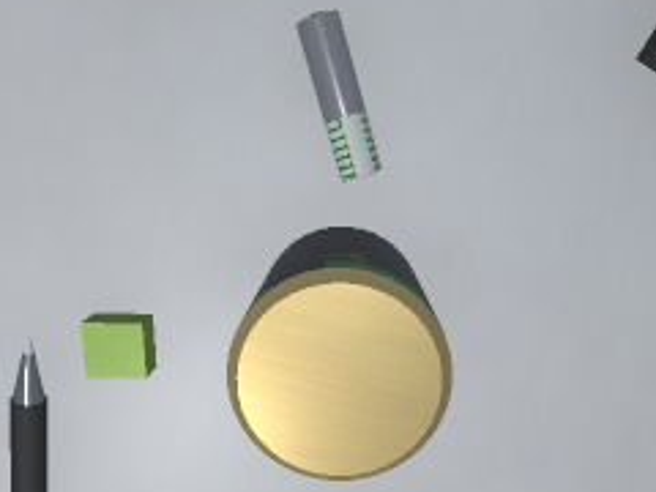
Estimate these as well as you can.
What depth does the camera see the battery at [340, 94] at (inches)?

about 11.5 inches

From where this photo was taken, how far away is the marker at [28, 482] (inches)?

about 12.7 inches

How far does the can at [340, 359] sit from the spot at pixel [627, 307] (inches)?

about 6.9 inches

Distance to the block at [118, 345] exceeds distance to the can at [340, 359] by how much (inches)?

about 3.8 inches

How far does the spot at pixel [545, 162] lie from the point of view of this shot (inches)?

about 12.2 inches

